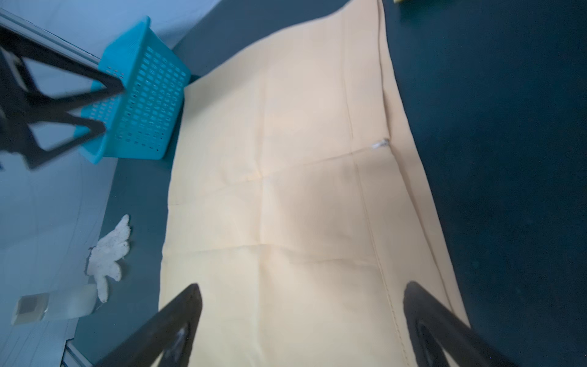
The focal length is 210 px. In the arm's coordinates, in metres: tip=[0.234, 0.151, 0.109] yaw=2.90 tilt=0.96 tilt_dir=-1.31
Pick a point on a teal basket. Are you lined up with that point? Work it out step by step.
Teal basket: at (143, 95)
Where the gripper would land if it went straight down: (365, 276)
Offset right in the picture ≈ -0.346 m
Offset up in the picture ≈ 0.271 m
Picture right, in the arm's axes = (cos(yaw), sin(yaw)) = (cos(2.90), sin(2.90)) = (-0.971, 0.239)
Picture up, in the arm's axes = (-sin(yaw), cos(yaw)) = (-0.239, -0.971)
Move = offset right × picture right + offset up × picture up = -0.346 × (-0.971, 0.239) + 0.271 × (-0.239, -0.971) = (0.271, -0.346) m
Target = tip + move = (0.234, 0.151) + (0.271, -0.346) = (0.505, -0.195) m
Length of the move = √(0.271² + (-0.346)²) = 0.439 m
Lined up (within 0.02 m)? 0.439 ≥ 0.02, so no
